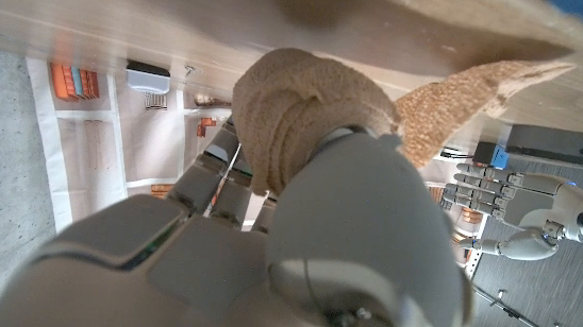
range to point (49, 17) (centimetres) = 18.6
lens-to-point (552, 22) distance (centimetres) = 8.2
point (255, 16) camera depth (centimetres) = 11.7
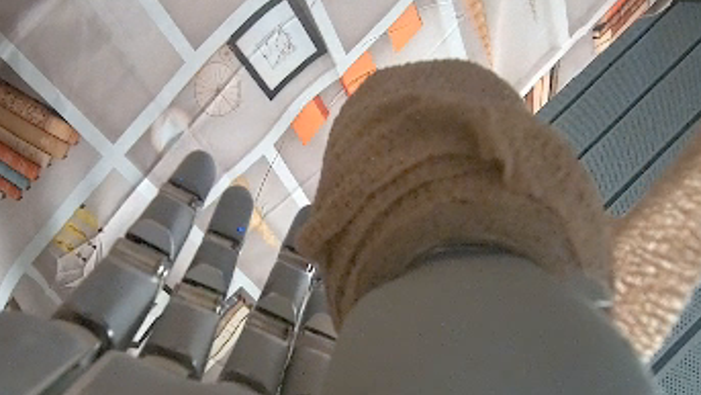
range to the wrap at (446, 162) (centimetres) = 8.5
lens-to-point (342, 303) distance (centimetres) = 8.8
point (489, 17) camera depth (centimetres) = 84.6
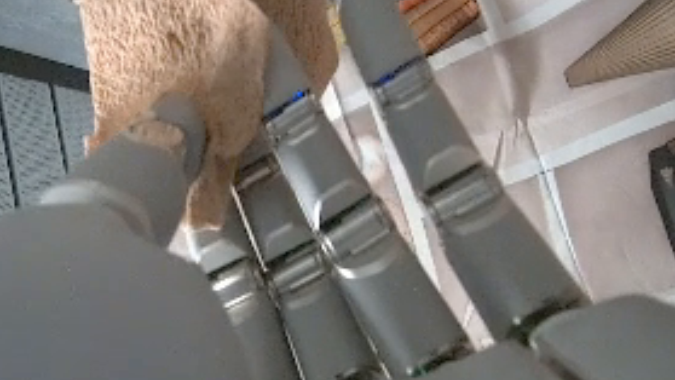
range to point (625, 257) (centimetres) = 61.3
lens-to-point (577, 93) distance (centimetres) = 64.8
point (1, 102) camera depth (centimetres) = 149.8
